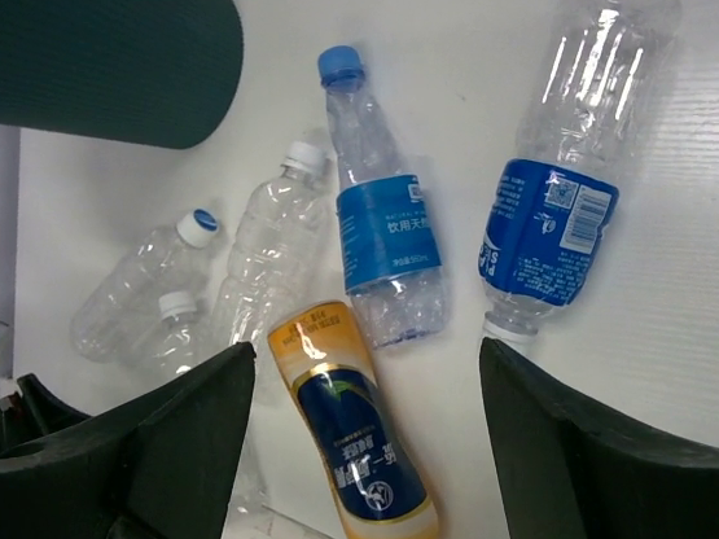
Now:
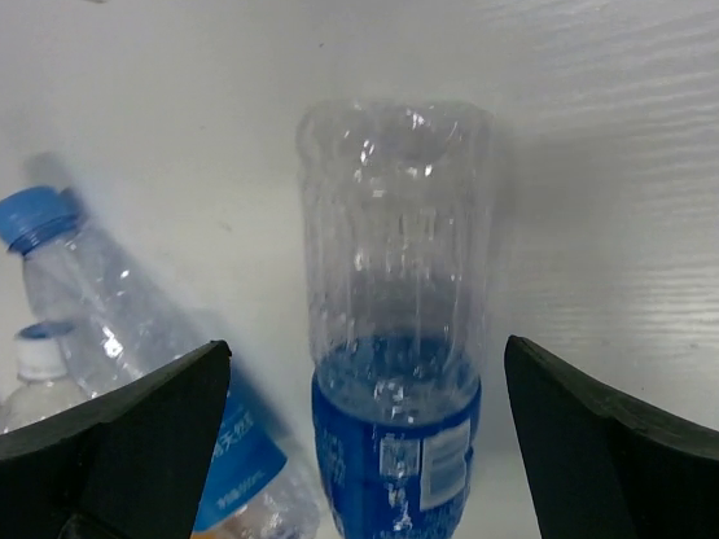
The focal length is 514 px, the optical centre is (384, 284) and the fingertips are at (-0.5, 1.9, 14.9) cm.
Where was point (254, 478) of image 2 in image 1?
[422, 258]
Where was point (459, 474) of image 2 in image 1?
[591, 236]
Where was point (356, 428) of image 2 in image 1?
[539, 171]
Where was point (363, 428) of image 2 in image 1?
[543, 172]
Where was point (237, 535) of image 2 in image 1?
[391, 298]
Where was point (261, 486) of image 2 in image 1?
[424, 266]
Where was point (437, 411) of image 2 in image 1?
[594, 170]
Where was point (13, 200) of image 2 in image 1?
[332, 50]
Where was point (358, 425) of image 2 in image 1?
[541, 169]
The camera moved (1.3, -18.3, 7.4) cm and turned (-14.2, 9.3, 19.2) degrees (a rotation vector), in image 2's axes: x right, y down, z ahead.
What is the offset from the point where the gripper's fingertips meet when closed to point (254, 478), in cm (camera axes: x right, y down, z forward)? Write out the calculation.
Same point in image 1: (422, 258)
Lens distortion: small
Without the rotation = (422, 258) rotated by (14.2, -9.3, -19.2) degrees = (306, 130)
Shift in y = 130 - 478 = -348 px
Pixels from centre = 130 - 284 = -154 px
Depth = (focal length * move down - pixels from centre * move ahead) / shift = (514 * (-18.3) - (-154) * 7.4) / (-348) = (-9406.2 - (-1139.6)) / (-348) = -8266.6 / (-348) = 23.8 cm
Right of the camera = (x - centre x) * depth / focal length = (254 - 384) * 23.8 / 514 = -6.0 cm
Down from the camera = (y - centre y) * depth / focal length = (478 - 284) * 23.8 / 514 = 9.0 cm
Offset = (right, down, depth) - fingertips = (-6.0, 9.0, 23.8) - (-0.5, 1.9, 14.9) = (-5.5, 7.1, 8.9) cm
Is that point where the fingertips would close? no
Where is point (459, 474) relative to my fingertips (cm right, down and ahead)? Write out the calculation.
Same point in image 1: (591, 236)
Lens distortion: small
Without the rotation = (591, 236) rotated by (14.2, -9.3, -19.2) degrees = (462, 55)
Shift in y = 55 - 474 = -419 px
Pixels from centre = 55 - 284 = -229 px
Depth = (focal length * move down - pixels from centre * move ahead) / shift = (514 * (-18.3) - (-229) * 7.4) / (-419) = (-9406.2 - (-1694.6)) / (-419) = -7711.6 / (-419) = 18.4 cm
Right of the camera = (x - centre x) * depth / focal length = (459 - 384) * 18.4 / 514 = 2.7 cm
Down from the camera = (y - centre y) * depth / focal length = (474 - 284) * 18.4 / 514 = 6.8 cm
Offset = (right, down, depth) - fingertips = (2.7, 6.8, 18.4) - (-0.5, 1.9, 14.9) = (3.2, 4.9, 3.5) cm
Is that point where the fingertips would close? no
